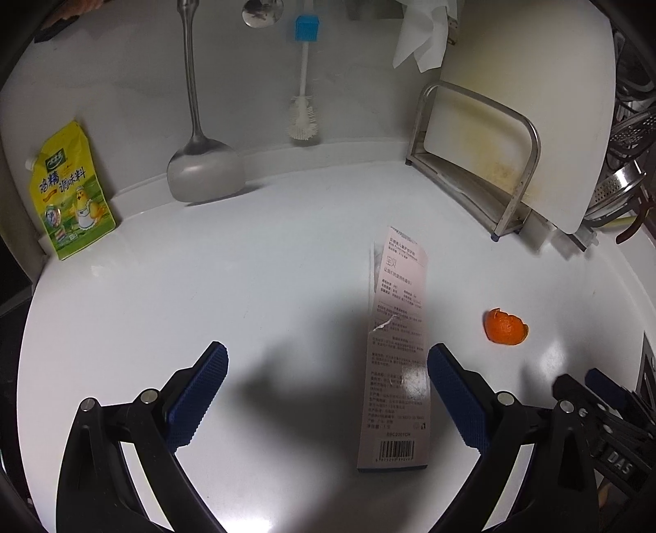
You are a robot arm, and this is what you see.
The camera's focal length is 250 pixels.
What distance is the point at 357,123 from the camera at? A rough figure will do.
About 0.33 m.
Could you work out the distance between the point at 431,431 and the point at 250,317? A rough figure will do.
About 0.16 m.
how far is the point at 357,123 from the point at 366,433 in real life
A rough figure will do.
About 0.38 m.
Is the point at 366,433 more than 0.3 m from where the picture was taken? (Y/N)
N.
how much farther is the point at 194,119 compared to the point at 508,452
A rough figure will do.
About 0.14 m.
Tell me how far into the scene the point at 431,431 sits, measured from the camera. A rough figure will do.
About 0.14 m.
